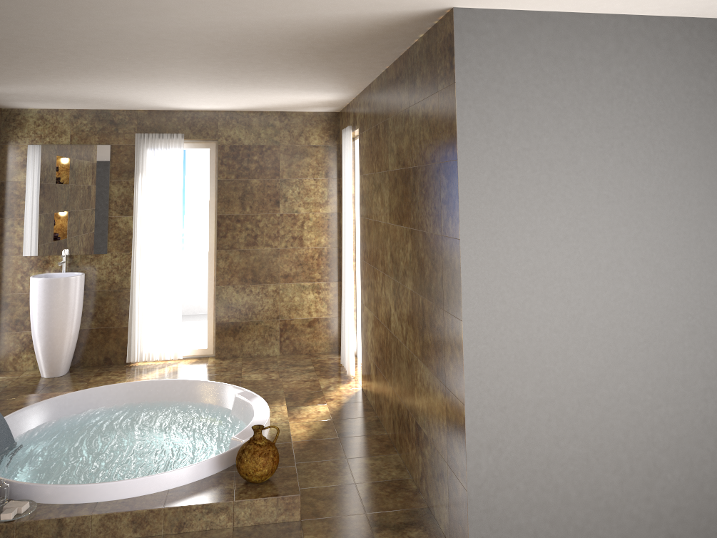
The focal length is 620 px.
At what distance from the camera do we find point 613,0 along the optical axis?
2.60m

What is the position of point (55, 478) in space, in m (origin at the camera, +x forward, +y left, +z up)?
(3.77, 1.68, -1.12)

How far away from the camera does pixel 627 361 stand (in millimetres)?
3016

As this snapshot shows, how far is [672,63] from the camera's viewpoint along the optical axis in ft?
9.51

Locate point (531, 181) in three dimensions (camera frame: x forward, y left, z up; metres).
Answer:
(2.84, -0.80, 0.40)

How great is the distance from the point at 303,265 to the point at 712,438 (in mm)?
4161

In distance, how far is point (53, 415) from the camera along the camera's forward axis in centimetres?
467

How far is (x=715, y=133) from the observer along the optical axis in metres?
2.98

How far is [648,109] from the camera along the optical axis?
2901mm

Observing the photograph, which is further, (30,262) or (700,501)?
(30,262)

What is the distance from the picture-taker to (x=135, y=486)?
11.4 ft

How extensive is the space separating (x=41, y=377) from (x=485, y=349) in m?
4.68

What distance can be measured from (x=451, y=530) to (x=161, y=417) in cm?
236

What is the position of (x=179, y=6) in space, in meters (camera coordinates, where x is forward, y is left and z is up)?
(2.62, 0.82, 1.17)

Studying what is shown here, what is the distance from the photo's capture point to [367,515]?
3.52m

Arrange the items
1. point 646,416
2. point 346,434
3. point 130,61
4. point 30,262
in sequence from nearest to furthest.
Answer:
point 646,416
point 130,61
point 346,434
point 30,262

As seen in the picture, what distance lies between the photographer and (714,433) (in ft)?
10.3

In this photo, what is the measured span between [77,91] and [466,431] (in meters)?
4.06

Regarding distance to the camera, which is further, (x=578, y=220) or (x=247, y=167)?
(x=247, y=167)

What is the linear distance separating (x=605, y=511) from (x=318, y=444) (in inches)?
75.5

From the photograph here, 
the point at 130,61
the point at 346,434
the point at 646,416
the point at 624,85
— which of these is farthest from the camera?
the point at 346,434

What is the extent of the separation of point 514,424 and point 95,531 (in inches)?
80.8
